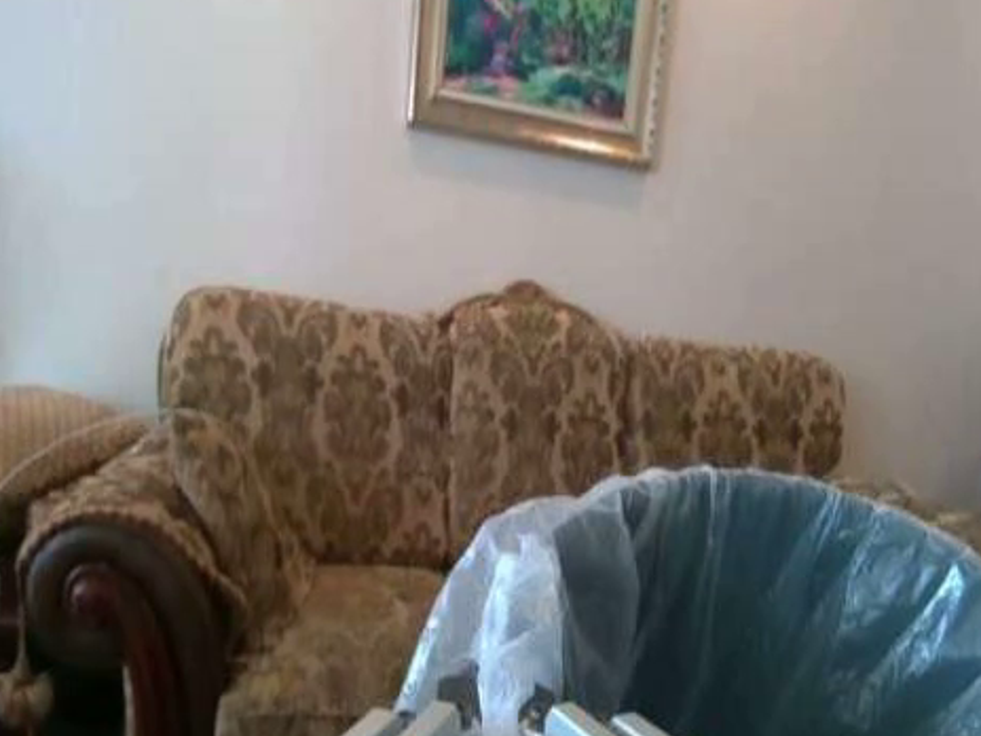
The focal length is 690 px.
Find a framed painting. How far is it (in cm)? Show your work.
Pixel: (538, 45)
Edges: (414, 46), (659, 59)
Size in pixels = √((659 − 414)² + (59 − 46)²) = 245 px
Actual size ≈ 79.2 cm
Distance = focal length × actual size / size in pixels = 690 × 79.2 / 245 = 223.1 cm
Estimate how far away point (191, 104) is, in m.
1.948
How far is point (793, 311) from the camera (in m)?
2.457
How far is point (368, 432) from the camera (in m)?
1.839
